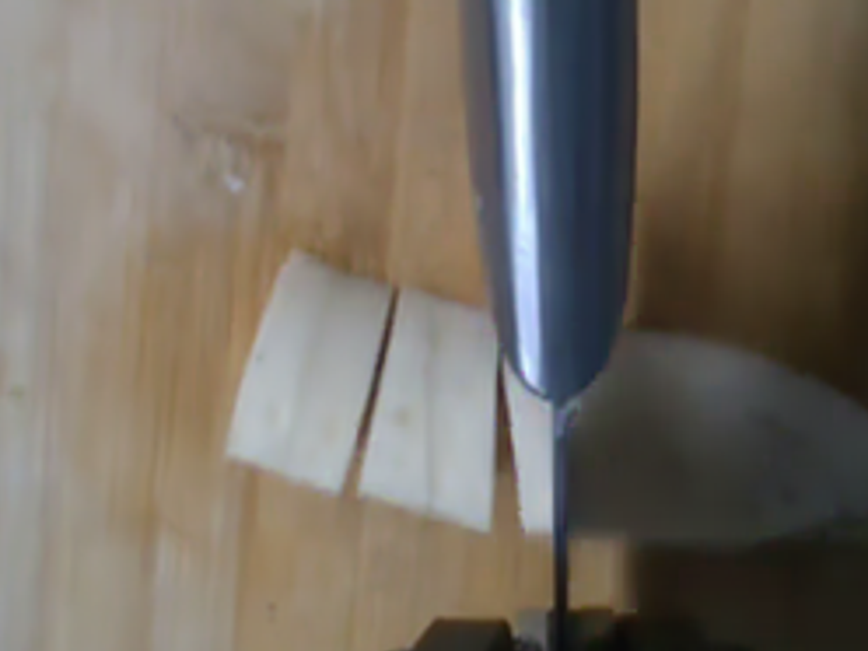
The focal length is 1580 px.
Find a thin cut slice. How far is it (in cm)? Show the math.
Pixel: (313, 362)
Opposite edges: (280, 473), (340, 275)
Apparent size = sqrt((340 - 280)^2 + (473 - 275)^2) = 207 px
Physical size: about 3.7 cm
Depth = focal length * physical size / apparent size = 1580 * 3.7 / 207 = 28.2 cm
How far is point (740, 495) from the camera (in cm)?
26.1
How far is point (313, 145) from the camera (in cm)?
28.3
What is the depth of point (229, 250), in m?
0.287
